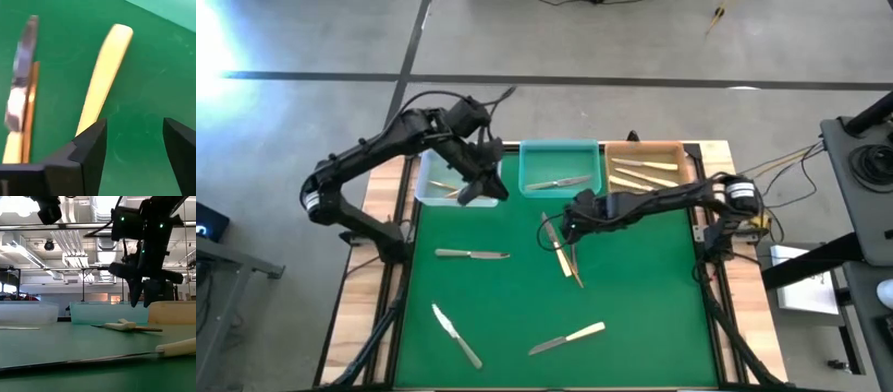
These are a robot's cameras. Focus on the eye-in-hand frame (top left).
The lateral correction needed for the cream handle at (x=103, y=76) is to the left.
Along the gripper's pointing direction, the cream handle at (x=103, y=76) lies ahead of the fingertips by 5 cm.
